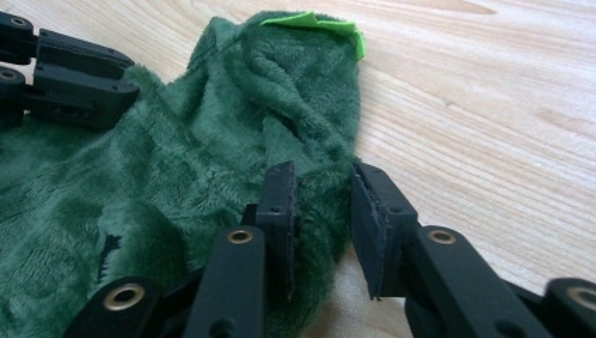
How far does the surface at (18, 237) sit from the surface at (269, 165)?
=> I'd say 82 millimeters.
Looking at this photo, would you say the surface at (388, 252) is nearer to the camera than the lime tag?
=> Yes.
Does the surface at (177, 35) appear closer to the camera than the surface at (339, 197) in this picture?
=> No.
